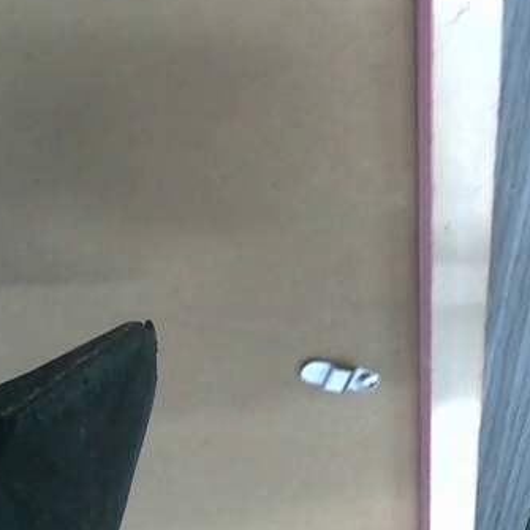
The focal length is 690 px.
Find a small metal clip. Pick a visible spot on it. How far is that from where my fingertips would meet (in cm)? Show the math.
Where the fingertips would meet: at (356, 341), depth ≈ 14.9 cm
Small metal clip: at (325, 374), depth ≈ 19.7 cm
Forward = object depth - fingertip depth = 19.7 - 14.9 = 4.8 cm
Right of the fingertips ≈ -1.0 cm
Down from the fingertips ≈ 1.5 cm
Total distance = sqrt(forward^2 + right^2 + down^2) = sqrt(4.8^2 + (-1.0)^2 + 1.5^2) = 5.1 cm
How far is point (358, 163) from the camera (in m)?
0.166
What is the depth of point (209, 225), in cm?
16.8
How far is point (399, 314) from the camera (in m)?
0.192
